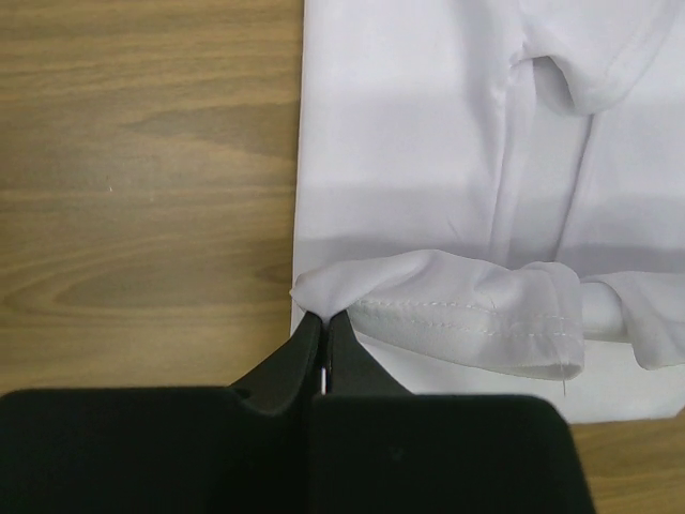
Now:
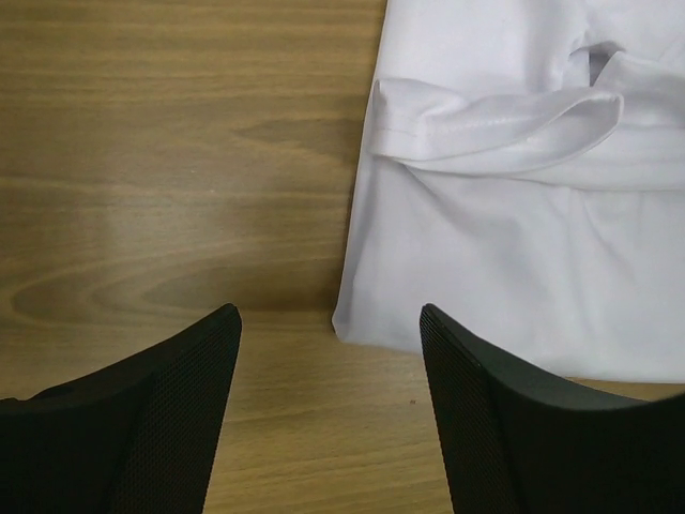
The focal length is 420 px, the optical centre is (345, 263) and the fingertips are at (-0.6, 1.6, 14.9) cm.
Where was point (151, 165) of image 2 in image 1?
[41, 168]
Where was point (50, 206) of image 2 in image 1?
out of view
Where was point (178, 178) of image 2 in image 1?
[73, 180]
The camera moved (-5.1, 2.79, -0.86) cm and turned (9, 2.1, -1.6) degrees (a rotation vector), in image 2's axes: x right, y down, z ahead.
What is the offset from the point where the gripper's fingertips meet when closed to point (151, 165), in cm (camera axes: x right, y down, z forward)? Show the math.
Match in image 1: (41, 168)
Lens distortion: small
Corrected for the turn = (41, 168) rotated by (-9, -2.1, 1.6) degrees = (27, 225)
Shift in x = 27 - 151 = -124 px
Pixels from centre = 27 - 345 = -318 px
Depth = (focal length * move right - pixels from centre * move ahead) / shift = (420 * (-5.1) - (-318) * (-0.86)) / (-124) = (-2142 - 273.48) / (-124) = -2415.48 / (-124) = 19.5 cm
Right of the camera = (x - centre x) * depth / focal length = (151 - 345) * 19.5 / 420 = -9.0 cm
Down from the camera = (y - centre y) * depth / focal length = (165 - 263) * 19.5 / 420 = -4.5 cm
From the fingertips = (right, down, depth) - fingertips = (-9.0, -4.5, 19.5) - (-0.6, 1.6, 14.9) = (-8.4, -6.1, 4.6) cm
Would closing now pinch that exact spot? no
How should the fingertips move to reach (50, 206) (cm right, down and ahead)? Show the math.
Match in image 1: out of view, so can't triangulate
Depth by eye ~ 18.6 cm
Right of the camera ~ -13.2 cm
Down from the camera ~ -2.6 cm
From the fingertips = (right, down, depth) - fingertips = (-13.2, -2.6, 18.6) - (-0.6, 1.6, 14.9) = (-12.6, -4.2, 3.7) cm
Would closing now pinch that exact spot? no
